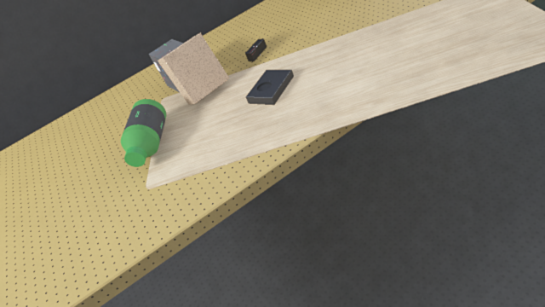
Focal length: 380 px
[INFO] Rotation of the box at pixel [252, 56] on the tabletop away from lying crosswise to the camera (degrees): 60
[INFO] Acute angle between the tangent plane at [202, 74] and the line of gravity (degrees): 21
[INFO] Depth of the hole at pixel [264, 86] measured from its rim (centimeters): 0.4
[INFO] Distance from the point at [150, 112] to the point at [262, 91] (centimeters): 18.3
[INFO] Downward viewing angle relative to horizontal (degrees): 40
